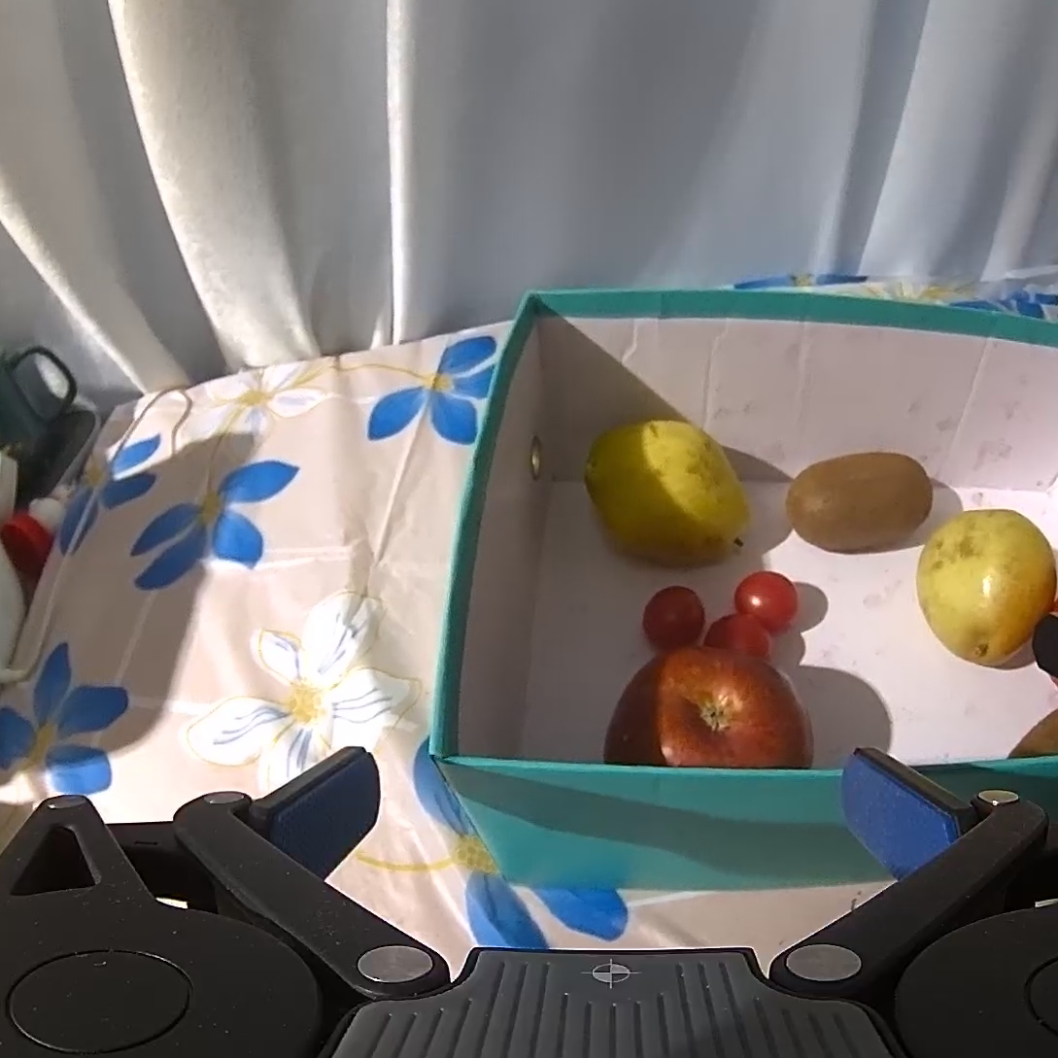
**Question:** Does the yellow pear @ (663, 486) measure wider than 97 mm across? Yes or no?
**Answer:** no

**Question:** For the teal box and the red apple @ (700, 705), whose distance to the camera is larger?
**Answer:** the teal box

**Question:** Determine whether the kiwi @ (851, 503) is wider than 86 mm. Yes or no?
**Answer:** no

